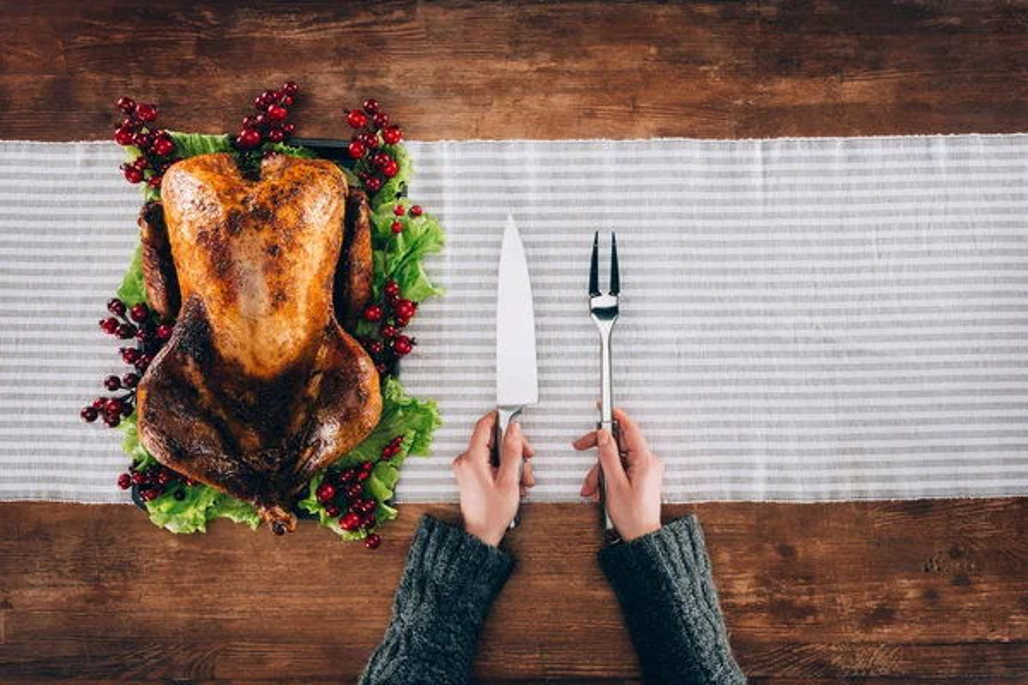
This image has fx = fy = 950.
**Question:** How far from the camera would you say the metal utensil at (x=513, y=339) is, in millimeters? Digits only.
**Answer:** 1049

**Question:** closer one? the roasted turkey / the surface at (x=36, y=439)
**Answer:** roasted turkey

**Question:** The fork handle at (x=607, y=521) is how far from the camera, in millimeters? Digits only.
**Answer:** 1049

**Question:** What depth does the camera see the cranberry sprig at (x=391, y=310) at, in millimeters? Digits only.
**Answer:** 1015

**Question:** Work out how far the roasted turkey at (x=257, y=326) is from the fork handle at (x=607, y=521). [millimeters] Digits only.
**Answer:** 434

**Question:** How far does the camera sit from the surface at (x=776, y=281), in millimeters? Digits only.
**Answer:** 1085

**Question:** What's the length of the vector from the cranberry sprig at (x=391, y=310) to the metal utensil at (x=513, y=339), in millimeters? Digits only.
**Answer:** 137

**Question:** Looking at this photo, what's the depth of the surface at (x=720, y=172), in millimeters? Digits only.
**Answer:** 1084

